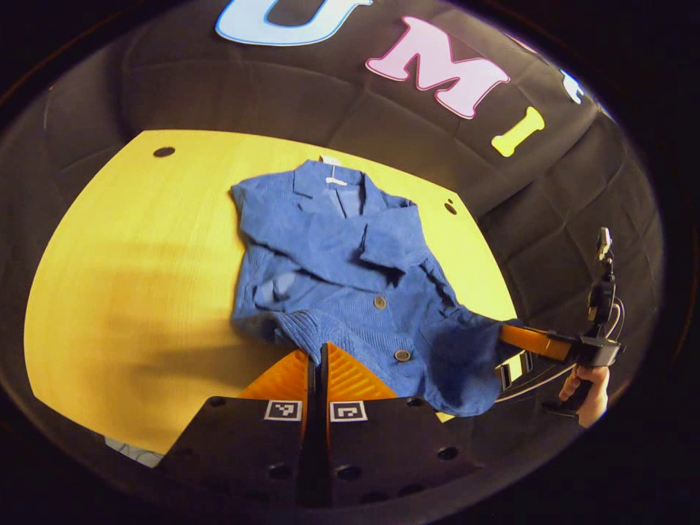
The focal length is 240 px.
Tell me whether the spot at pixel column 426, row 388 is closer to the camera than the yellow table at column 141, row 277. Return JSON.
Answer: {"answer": false}
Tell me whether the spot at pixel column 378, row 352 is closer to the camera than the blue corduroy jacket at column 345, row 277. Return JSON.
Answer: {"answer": true}
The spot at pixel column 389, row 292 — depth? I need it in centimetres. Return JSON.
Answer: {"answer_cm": 38.7}
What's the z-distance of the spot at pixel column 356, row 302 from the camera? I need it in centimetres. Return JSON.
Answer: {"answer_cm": 34.9}
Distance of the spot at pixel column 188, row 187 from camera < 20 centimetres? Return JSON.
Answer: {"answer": false}
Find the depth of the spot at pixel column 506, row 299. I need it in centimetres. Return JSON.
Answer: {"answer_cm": 59.2}
